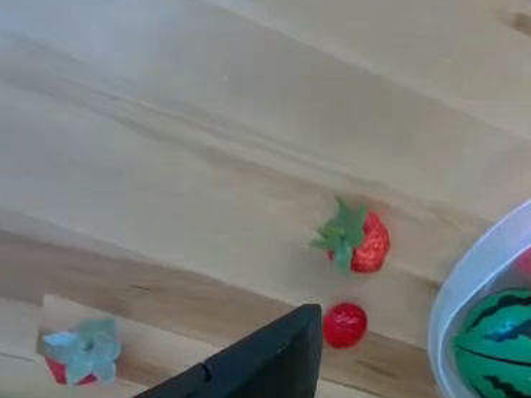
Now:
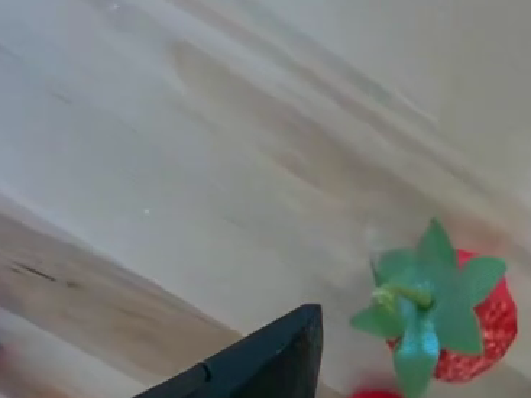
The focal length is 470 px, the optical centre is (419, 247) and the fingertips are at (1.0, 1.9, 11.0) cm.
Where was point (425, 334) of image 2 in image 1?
[345, 247]
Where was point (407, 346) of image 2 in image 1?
[341, 255]
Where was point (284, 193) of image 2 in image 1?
[270, 207]
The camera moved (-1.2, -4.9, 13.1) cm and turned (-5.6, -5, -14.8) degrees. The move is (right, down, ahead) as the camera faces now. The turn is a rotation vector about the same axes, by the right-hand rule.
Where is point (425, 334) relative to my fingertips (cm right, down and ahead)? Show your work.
Match in image 1: (345, 247)
Lens distortion: small
Corrected for the turn = (345, 247) rotated by (5.6, 5, 14.8) degrees = (394, 188)
Disparity in y = 188 − 334 = -146 px
Pixels from centre = 188 − 247 = -59 px
Depth = (focal length × move down − pixels from centre × move ahead) ÷ disparity = (470 × (-4.9) − (-59) × 13.1) ÷ (-146) = (-2303 − (-772.9)) ÷ (-146) = -1530.1 ÷ (-146) = 10.5 cm
Right of the camera = (x − centre x) × depth ÷ focal length = (425 − 419) × 10.5 ÷ 470 = 0.1 cm
Down from the camera = (y − centre y) × depth ÷ focal length = (334 − 247) × 10.5 ÷ 470 = 1.9 cm
Offset = (right, down, depth) − fingertips = (0.1, 1.9, 10.5) − (1.0, 1.9, 11.0) = (-0.9, 0.0, -0.5) cm
Between the fingers? yes
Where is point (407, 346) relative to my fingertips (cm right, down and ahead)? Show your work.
Match in image 1: (341, 255)
Lens distortion: small
Corrected for the turn = (341, 255) rotated by (5.6, 5, 14.8) degrees = (388, 195)
Disparity in y = 195 − 346 = -151 px
Pixels from centre = 195 − 247 = -52 px
Depth = (focal length × move down − pixels from centre × move ahead) ÷ disparity = (470 × (-4.9) − (-52) × 13.1) ÷ (-151) = (-2303 − (-681.2)) ÷ (-151) = -1621.8 ÷ (-151) = 10.7 cm
Right of the camera = (x − centre x) × depth ÷ focal length = (407 − 419) × 10.7 ÷ 470 = -0.3 cm
Down from the camera = (y − centre y) × depth ÷ focal length = (346 − 247) × 10.7 ÷ 470 = 2.3 cm
Offset = (right, down, depth) − fingertips = (-0.3, 2.3, 10.7) − (1.0, 1.9, 11.0) = (-1.3, 0.4, -0.3) cm
Between the fingers? yes
